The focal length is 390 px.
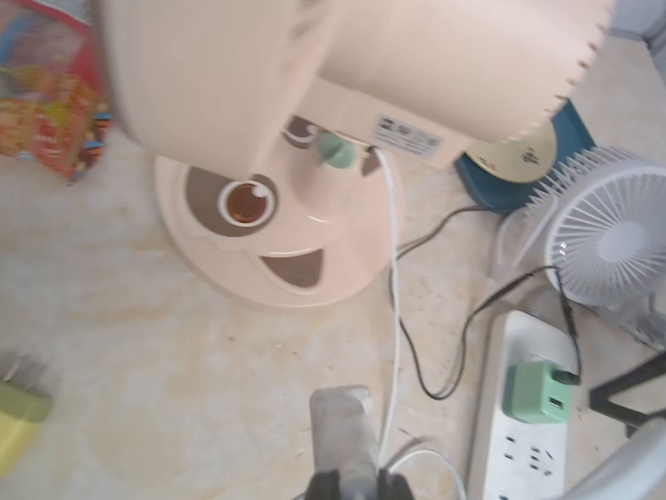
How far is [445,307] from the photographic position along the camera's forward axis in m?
0.360

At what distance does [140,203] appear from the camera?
301 mm

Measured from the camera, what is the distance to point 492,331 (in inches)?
14.10

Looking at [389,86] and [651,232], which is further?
[651,232]

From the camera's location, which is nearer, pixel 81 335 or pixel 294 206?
pixel 81 335

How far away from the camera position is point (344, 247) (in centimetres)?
32.1

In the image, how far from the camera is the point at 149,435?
25.6 cm

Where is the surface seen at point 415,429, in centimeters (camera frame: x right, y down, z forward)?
(6.7, 13.5, 31.6)

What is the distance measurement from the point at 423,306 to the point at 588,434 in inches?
7.75

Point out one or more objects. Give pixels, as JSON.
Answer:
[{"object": "white plug", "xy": [341, 418]}]

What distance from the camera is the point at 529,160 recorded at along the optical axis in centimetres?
43.4

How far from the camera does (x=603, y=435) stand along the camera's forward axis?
0.374m

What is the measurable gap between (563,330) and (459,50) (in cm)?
34.2

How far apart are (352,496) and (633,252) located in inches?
14.82

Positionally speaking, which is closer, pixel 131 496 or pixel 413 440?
pixel 131 496

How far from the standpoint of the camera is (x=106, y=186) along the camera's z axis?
0.975ft

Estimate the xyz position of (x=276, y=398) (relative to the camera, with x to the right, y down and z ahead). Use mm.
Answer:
(-41, 101, 289)

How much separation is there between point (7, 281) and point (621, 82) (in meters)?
0.772
